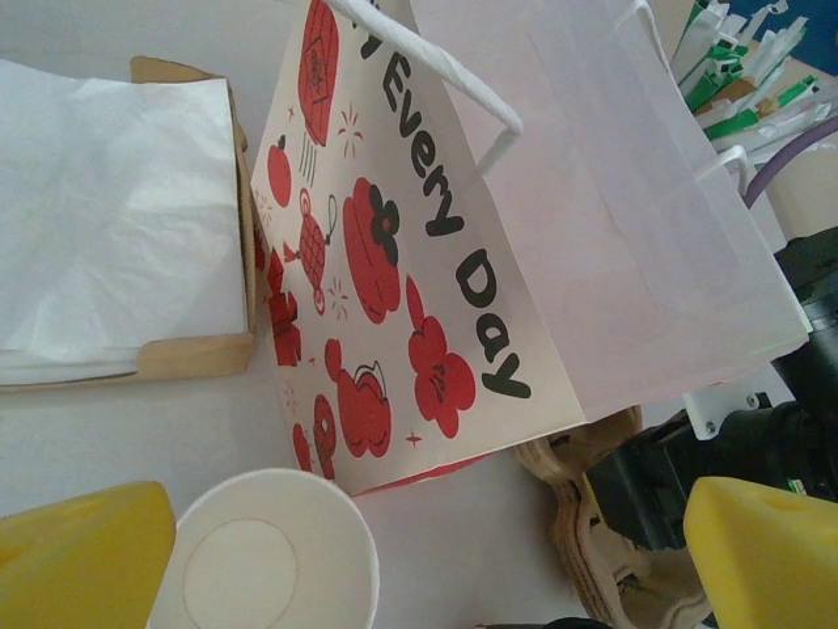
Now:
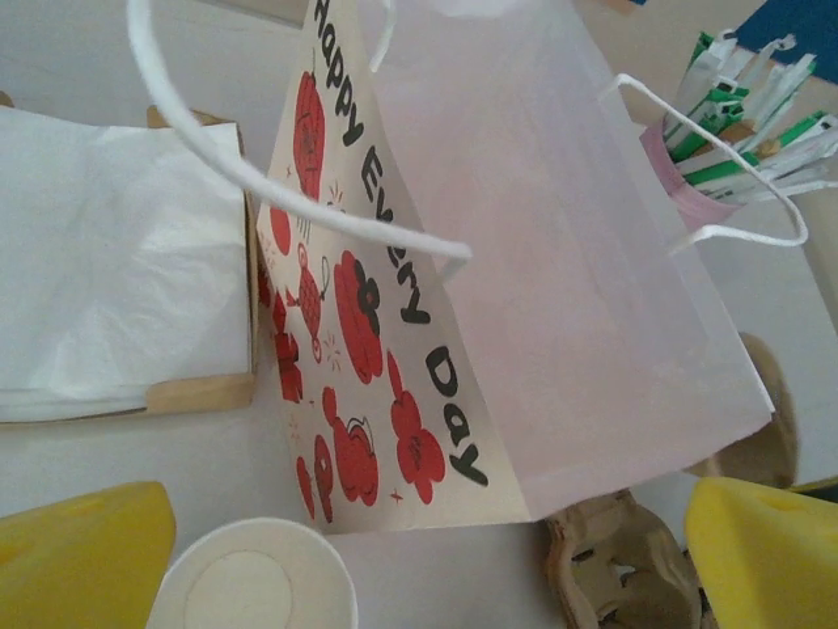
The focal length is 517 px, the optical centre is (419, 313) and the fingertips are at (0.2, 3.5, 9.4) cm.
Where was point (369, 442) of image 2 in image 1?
[381, 386]
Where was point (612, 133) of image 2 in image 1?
[630, 57]
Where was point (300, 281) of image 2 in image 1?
[301, 230]
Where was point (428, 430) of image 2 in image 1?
[456, 353]
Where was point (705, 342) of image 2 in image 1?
[735, 267]
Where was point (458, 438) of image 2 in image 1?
[494, 352]
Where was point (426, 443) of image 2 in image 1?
[452, 369]
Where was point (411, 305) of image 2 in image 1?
[440, 215]
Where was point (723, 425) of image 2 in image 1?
[758, 350]
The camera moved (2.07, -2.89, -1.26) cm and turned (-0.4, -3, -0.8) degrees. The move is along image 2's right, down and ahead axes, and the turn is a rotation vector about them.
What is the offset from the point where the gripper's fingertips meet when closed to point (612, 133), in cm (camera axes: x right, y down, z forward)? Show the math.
Match in image 1: (630, 57)
Lens distortion: small
Without the rotation = (630, 57) rotated by (0.4, 3, 0.8) degrees = (667, 50)
Shift in y = 50 - 133 = -83 px
Pixels from centre = 50 - 313 = -263 px
Depth = (focal length * move down - pixels from centre * move ahead) / shift = (517 * (-2.89) - (-263) * (-1.26)) / (-83) = (-1494.13 - 331.38) / (-83) = -1825.51 / (-83) = 22.0 cm
Right of the camera = (x - centre x) * depth / focal length = (612 - 419) * 22.0 / 517 = 8.2 cm
Down from the camera = (y - centre y) * depth / focal length = (133 - 313) * 22.0 / 517 = -7.7 cm
From the fingertips = (right, down, depth) - fingertips = (8.2, -7.7, 22.0) - (0.2, 3.5, 9.4) = (8.0, -11.2, 12.6) cm
Between the fingers? no
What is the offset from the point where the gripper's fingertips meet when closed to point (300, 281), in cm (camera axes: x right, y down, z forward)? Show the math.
Match in image 1: (301, 230)
Lens distortion: small
Without the rotation = (301, 230) rotated by (0.4, 3, 0.8) degrees = (330, 226)
Shift in y = 226 - 281 = -55 px
Pixels from centre = 226 - 313 = -87 px
Depth = (focal length * move down - pixels from centre * move ahead) / shift = (517 * (-2.89) - (-87) * (-1.26)) / (-55) = (-1494.13 - 109.62) / (-55) = -1603.75 / (-55) = 29.2 cm
Right of the camera = (x - centre x) * depth / focal length = (300 - 419) * 29.2 / 517 = -6.7 cm
Down from the camera = (y - centre y) * depth / focal length = (281 - 313) * 29.2 / 517 = -1.8 cm
From the fingertips = (right, down, depth) - fingertips = (-6.7, -1.8, 29.2) - (0.2, 3.5, 9.4) = (-6.9, -5.3, 19.8) cm
Between the fingers? no
